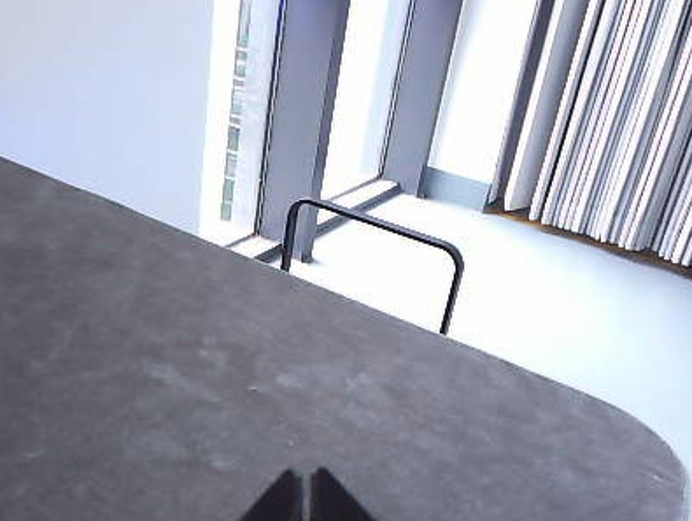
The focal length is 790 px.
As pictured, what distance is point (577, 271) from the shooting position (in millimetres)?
2567

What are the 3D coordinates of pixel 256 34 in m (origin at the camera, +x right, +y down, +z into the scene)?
(-0.229, -0.575, 2.049)

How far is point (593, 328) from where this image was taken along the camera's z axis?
2.204 metres

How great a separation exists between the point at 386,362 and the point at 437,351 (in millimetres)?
36

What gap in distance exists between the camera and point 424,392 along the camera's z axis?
0.417 meters

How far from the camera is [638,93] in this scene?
2.612 meters

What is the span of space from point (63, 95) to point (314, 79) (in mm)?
1134

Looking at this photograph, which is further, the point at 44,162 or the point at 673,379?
the point at 673,379

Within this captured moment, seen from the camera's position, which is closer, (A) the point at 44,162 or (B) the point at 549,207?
(A) the point at 44,162

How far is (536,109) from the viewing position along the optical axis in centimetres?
270.6

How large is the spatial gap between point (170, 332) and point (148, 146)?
84.0 centimetres

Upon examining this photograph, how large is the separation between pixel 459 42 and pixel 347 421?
2.464m

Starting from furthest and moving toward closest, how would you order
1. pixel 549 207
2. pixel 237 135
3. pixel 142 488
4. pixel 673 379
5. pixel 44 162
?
pixel 549 207 → pixel 237 135 → pixel 673 379 → pixel 44 162 → pixel 142 488

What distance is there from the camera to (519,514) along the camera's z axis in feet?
1.118

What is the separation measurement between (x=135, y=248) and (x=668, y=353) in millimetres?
1930

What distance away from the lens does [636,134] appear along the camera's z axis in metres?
2.639

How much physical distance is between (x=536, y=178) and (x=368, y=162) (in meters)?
0.577

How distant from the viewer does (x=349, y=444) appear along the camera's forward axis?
0.364 meters

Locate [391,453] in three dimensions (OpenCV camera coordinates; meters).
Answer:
(0.021, 0.089, 0.364)

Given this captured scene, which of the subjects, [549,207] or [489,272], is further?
[549,207]

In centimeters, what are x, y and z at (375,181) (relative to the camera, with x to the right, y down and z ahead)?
(10.4, -27.8, 282.3)

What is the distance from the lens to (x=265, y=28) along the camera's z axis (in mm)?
2047

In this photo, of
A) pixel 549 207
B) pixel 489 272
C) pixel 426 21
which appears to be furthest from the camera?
pixel 549 207
